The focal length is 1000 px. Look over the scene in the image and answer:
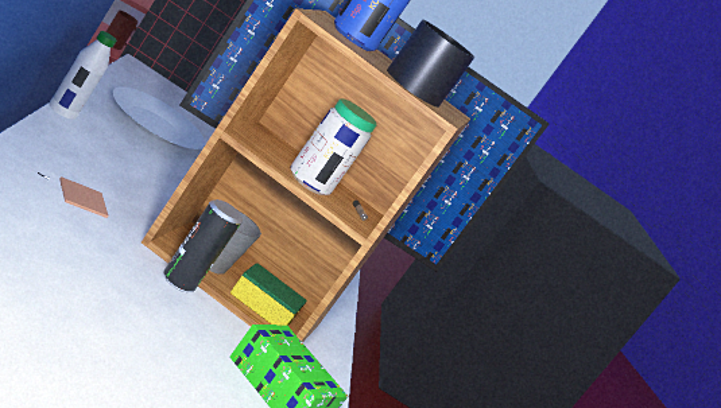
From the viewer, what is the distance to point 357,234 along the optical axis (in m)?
1.41

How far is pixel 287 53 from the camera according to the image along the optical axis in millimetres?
1446

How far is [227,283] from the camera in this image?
151.4 cm

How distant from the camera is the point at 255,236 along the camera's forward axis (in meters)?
1.51

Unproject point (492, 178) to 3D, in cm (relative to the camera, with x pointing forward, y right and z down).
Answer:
(170.2, 22.5, -4.4)

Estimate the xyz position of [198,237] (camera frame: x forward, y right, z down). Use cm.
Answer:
(140.0, -22.4, 4.7)

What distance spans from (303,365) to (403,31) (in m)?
0.60

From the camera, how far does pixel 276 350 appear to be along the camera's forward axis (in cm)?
131.2

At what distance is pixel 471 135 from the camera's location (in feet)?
5.51

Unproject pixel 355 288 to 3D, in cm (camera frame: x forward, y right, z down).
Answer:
(185.0, -1.0, 15.7)

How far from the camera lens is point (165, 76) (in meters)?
2.23

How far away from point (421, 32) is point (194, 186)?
16.05 inches

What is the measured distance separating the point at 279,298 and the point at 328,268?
137 mm

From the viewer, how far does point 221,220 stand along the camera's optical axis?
54.64 inches

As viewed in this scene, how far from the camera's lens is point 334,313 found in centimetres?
169.7
